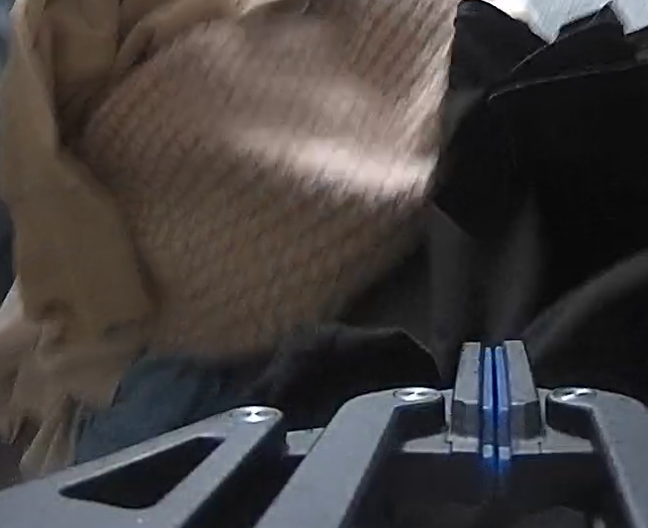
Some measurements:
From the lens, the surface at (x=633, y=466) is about 0.077m away.
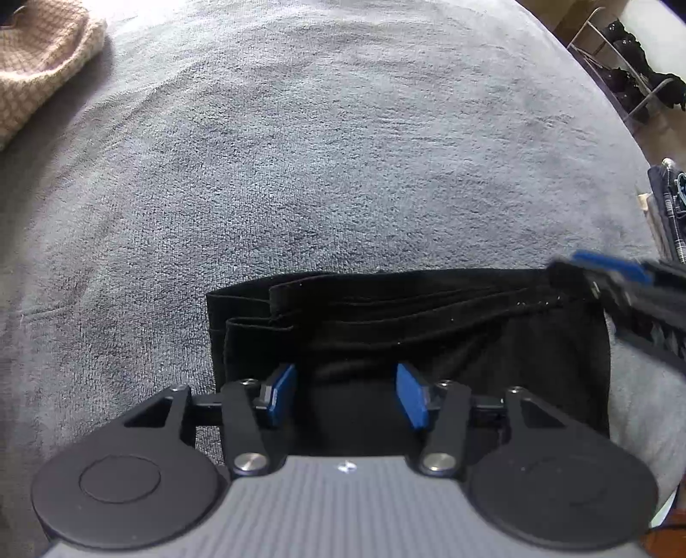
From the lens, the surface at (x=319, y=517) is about 0.049m away.
